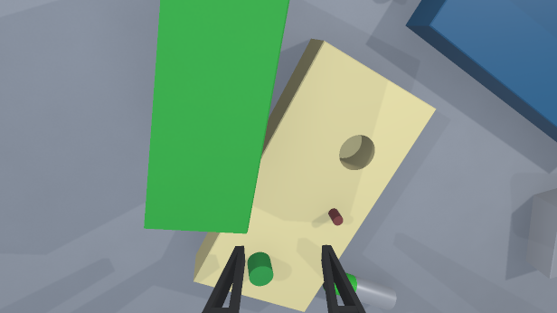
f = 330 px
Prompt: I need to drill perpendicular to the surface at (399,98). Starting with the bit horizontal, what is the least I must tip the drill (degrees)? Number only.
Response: 90

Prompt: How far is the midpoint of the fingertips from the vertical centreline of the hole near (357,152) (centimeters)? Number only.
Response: 5.2

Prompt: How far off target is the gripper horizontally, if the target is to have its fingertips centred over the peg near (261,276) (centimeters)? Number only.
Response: 3.1

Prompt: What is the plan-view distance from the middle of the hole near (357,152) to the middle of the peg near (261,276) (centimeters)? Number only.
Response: 7.7

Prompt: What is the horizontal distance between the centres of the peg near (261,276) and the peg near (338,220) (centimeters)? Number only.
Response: 4.7

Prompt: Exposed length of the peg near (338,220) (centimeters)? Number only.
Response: 0.8

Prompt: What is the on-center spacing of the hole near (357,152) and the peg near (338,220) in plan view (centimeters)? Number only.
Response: 3.5

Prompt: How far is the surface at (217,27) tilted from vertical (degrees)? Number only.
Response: 90

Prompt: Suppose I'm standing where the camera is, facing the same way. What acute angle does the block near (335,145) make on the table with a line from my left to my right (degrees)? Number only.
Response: 62

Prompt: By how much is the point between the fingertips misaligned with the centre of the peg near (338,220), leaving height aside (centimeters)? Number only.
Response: 3.3

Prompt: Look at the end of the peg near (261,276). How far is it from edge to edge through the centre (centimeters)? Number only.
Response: 1.2

